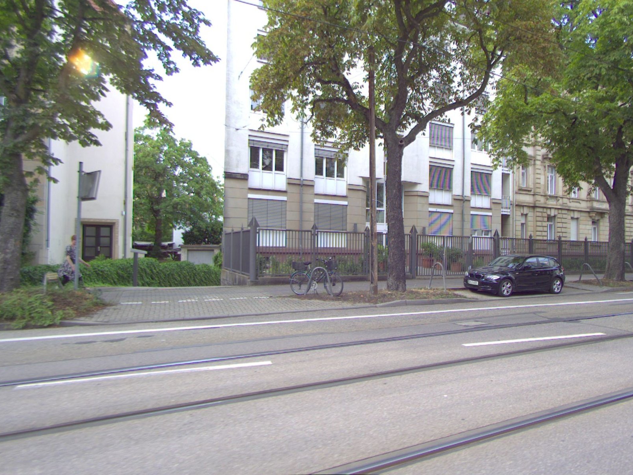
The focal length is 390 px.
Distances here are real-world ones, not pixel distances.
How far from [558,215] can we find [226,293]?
97.9ft

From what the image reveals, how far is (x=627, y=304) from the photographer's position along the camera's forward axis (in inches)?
379

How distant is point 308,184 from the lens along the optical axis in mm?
21940

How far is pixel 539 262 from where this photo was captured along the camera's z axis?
14.7 metres

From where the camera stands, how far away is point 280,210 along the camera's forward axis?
21283mm

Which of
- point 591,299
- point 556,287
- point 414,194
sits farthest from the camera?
point 414,194

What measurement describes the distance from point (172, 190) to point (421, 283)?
27.7m

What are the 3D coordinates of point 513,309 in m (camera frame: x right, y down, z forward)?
(4.65, 1.62, 8.92)

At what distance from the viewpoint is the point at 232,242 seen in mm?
17500

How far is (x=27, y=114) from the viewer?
863cm

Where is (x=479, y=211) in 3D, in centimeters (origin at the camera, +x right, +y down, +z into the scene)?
(1171, -182, 2745)

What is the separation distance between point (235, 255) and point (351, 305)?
826 centimetres

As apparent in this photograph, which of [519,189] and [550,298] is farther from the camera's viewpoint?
[519,189]

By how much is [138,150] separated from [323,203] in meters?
19.9

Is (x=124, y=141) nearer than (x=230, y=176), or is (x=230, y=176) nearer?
(x=230, y=176)

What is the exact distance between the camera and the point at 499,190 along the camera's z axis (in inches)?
1150

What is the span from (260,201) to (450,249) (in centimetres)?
1088

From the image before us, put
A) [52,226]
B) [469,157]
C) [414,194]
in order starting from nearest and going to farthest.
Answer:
[52,226], [414,194], [469,157]

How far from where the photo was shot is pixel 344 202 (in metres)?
22.9

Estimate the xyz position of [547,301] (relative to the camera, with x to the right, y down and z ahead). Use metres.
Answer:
(6.45, 1.72, 10.53)

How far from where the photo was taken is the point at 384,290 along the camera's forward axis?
11.7 metres

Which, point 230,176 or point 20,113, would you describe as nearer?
point 20,113

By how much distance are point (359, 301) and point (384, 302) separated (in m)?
0.73
